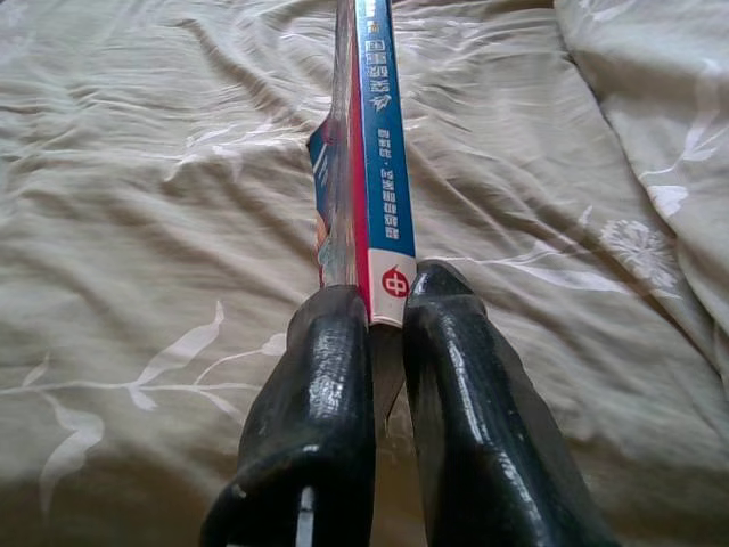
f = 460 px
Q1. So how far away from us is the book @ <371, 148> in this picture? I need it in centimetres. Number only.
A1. 11.3

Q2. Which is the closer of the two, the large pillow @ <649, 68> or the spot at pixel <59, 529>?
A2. spot at pixel <59, 529>

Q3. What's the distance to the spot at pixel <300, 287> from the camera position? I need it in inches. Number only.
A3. 12.2

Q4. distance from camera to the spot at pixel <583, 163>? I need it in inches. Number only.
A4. 14.8

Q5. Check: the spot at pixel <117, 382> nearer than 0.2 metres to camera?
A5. no

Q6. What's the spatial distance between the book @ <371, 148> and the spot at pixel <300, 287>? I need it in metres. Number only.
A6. 0.205

